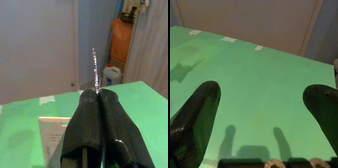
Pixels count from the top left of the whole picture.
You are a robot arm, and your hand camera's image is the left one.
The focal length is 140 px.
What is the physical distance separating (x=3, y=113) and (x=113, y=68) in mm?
889

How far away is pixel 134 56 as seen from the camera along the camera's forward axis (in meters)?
0.948

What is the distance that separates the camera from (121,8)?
1030 mm

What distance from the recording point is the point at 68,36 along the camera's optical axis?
908 mm

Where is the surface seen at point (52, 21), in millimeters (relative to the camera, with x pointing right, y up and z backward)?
(-183, 355, -807)

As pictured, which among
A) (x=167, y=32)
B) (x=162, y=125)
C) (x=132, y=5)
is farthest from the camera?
(x=132, y=5)

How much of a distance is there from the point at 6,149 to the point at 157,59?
0.860 meters

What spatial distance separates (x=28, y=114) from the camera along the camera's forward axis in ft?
1.269

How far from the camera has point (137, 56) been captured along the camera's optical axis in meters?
0.925

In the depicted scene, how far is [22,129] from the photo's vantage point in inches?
13.60

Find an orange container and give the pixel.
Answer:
(120, 38)

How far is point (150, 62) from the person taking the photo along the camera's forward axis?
34.43 inches

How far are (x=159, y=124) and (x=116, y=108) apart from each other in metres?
0.349

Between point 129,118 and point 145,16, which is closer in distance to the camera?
point 129,118

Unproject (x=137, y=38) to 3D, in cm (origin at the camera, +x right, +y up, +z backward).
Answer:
(34.1, 29.2, -89.6)

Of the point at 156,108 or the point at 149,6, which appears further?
the point at 149,6

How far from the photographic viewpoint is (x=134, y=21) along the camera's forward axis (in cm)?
87.9

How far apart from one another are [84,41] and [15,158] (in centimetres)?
85.5
